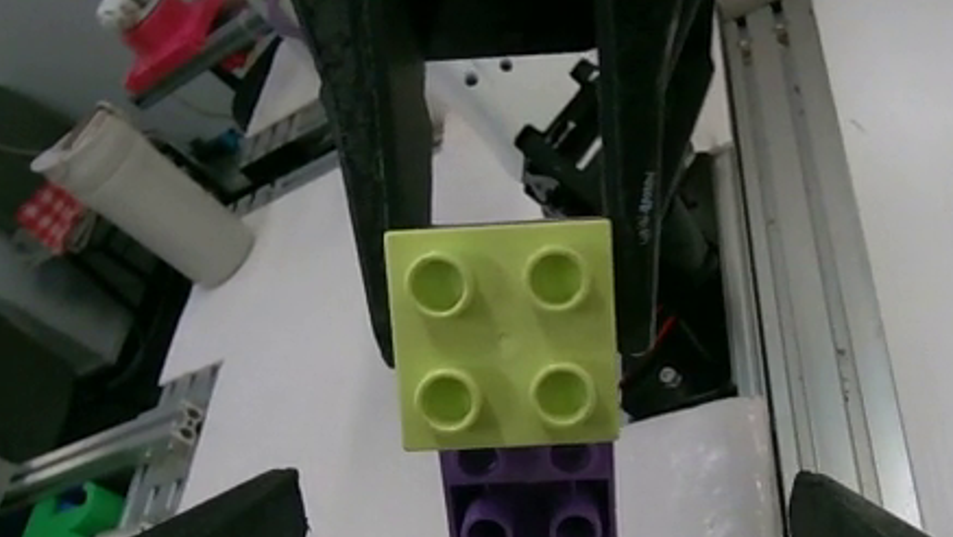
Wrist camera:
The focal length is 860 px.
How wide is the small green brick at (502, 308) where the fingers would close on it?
1.2in
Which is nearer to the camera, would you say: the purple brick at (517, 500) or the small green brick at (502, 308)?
The small green brick
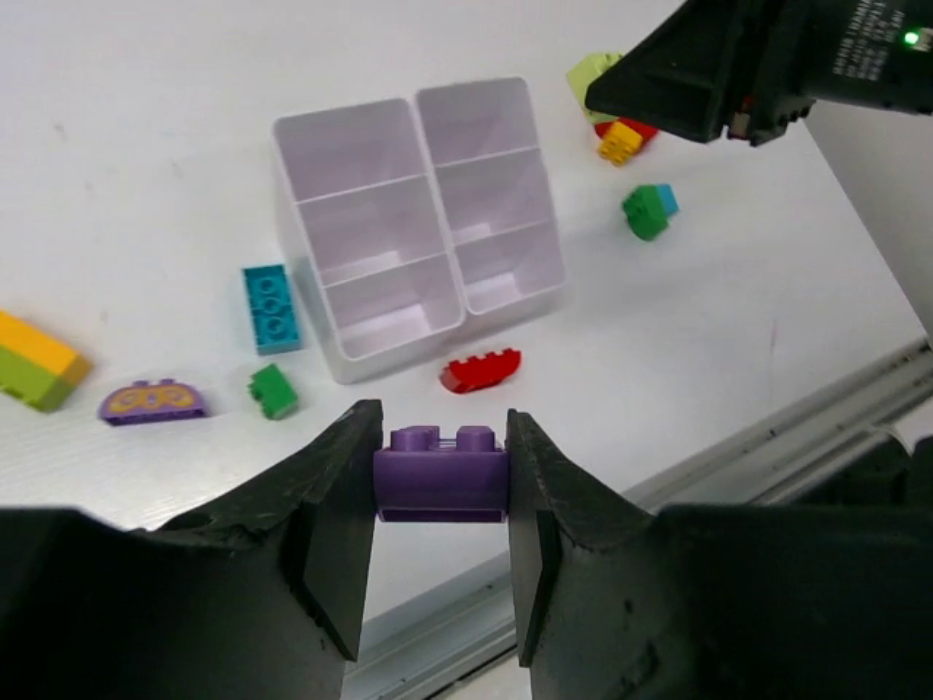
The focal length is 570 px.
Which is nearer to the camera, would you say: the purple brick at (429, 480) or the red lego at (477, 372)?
The purple brick
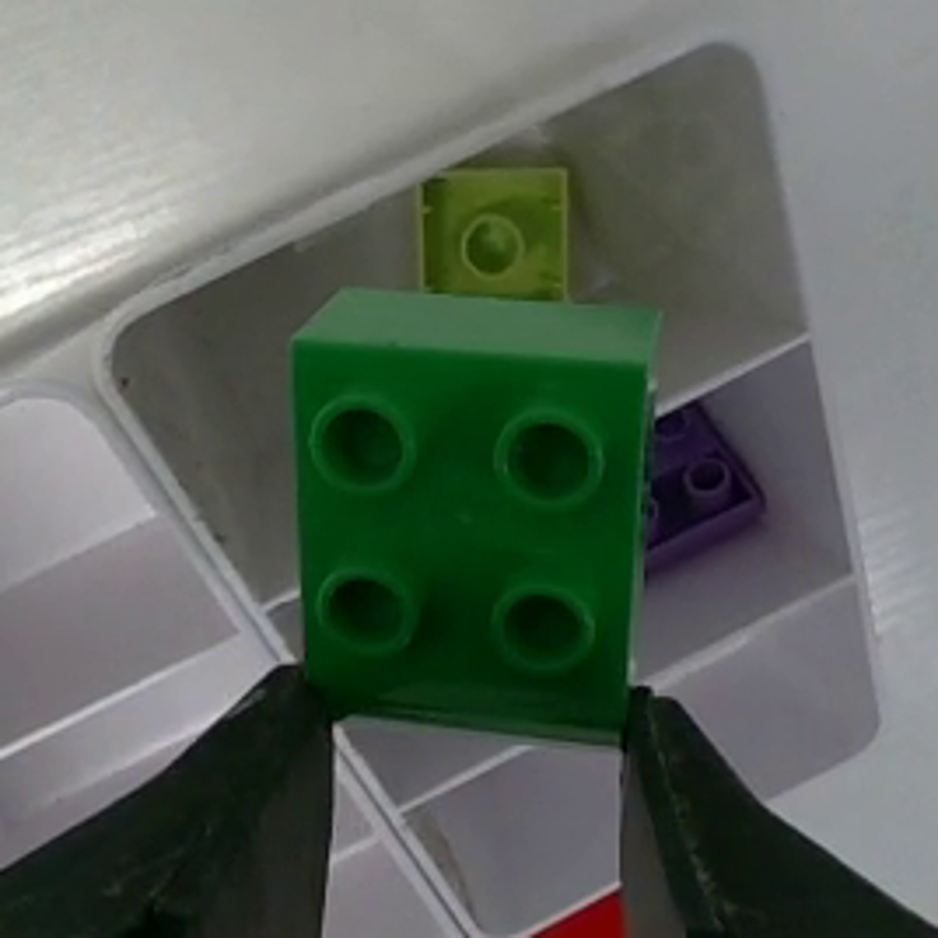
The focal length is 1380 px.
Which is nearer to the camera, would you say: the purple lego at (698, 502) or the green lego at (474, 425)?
The green lego
